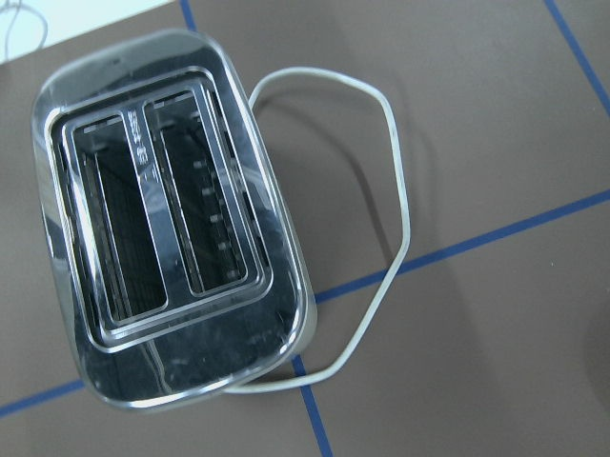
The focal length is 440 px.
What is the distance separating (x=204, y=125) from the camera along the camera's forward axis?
31.1cm

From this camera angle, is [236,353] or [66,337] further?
[66,337]

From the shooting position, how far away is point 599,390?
416 millimetres

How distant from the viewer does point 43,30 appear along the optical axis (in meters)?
0.57

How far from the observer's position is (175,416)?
444 mm

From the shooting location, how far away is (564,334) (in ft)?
1.41

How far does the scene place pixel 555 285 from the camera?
0.44 metres

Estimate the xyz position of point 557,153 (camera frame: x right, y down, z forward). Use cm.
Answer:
(26.9, -8.2, 47.1)

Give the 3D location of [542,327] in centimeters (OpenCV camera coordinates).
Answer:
(23.3, 9.6, 43.3)

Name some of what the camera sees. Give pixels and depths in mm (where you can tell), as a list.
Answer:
- white cord (400, 190)
- chrome toaster (163, 219): 295 mm

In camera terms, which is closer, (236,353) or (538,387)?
(236,353)

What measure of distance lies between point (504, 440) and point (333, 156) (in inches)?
12.98

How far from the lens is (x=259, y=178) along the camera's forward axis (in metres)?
0.30

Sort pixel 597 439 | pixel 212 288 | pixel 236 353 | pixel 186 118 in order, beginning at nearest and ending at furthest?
pixel 236 353 < pixel 212 288 < pixel 186 118 < pixel 597 439

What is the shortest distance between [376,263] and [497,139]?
0.19 m

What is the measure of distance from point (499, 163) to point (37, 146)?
43.1 cm

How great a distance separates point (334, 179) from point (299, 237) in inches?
2.96

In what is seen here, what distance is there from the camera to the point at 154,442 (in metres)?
0.44
